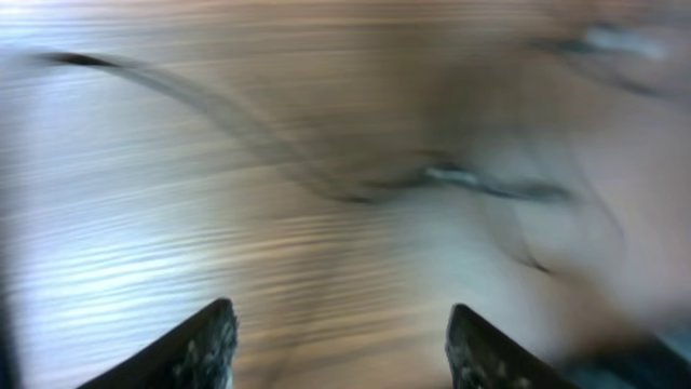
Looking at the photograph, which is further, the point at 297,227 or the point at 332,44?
the point at 297,227

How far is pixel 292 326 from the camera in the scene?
0.275m

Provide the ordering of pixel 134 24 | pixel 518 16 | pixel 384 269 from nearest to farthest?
pixel 134 24, pixel 518 16, pixel 384 269

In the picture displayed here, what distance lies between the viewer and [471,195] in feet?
0.881

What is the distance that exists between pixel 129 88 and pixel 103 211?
0.248ft

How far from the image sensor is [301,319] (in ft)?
0.900

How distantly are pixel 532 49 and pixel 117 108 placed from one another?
26.1 cm

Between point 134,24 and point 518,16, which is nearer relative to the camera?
point 134,24

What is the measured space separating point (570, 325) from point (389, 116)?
0.312 metres

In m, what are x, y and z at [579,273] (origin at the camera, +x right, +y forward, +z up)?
(0.226, 0.336, -0.076)

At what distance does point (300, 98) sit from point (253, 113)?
30 millimetres

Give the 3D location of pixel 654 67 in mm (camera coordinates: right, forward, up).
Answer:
(236, 265, 98)

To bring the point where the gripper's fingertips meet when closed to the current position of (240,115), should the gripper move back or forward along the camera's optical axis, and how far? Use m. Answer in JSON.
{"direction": "forward", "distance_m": 0.111}

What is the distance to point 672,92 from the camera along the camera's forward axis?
0.914ft

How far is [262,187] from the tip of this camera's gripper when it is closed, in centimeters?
14.6

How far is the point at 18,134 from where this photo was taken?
0.598ft

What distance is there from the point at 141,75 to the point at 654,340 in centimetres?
58.6

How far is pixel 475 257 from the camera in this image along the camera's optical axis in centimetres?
29.4

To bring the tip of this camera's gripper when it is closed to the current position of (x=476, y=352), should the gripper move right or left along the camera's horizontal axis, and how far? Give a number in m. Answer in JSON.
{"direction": "right", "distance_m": 0.030}

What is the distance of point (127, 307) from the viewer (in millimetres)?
234

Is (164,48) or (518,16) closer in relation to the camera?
(164,48)

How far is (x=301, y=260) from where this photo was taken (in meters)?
0.254

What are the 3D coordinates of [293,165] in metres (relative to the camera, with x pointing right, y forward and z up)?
(-0.034, 0.225, 0.019)

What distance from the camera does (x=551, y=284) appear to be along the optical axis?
13.05 inches

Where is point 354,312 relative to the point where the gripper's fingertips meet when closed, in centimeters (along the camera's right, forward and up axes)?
(0.8, 18.9, -6.2)

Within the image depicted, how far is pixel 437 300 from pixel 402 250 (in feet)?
0.223

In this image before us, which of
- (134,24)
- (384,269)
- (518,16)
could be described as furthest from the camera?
(384,269)
